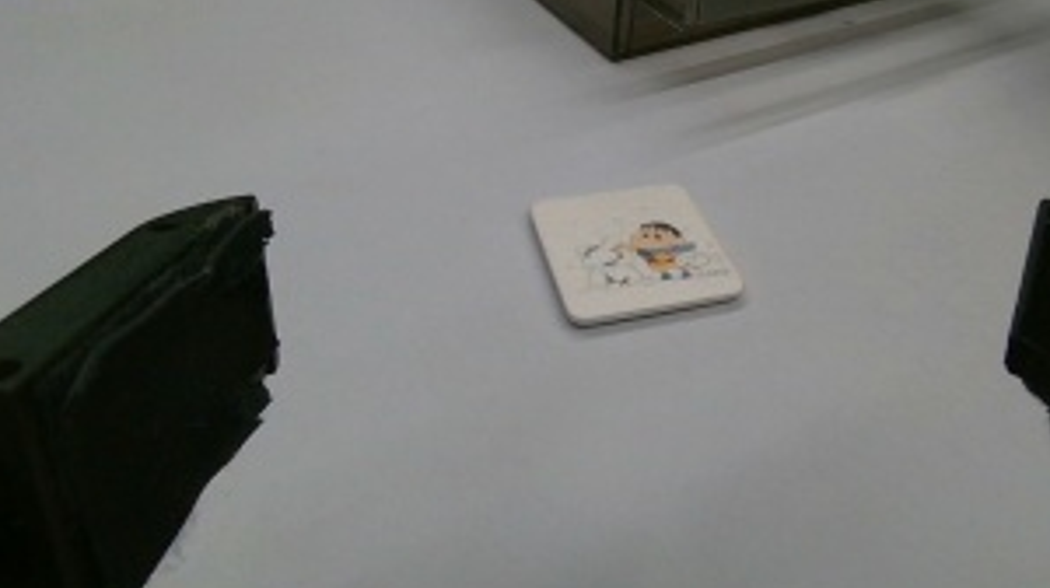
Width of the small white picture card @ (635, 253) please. Around 5.5 cm across.
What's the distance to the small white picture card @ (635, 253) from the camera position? That's 24.7 cm.
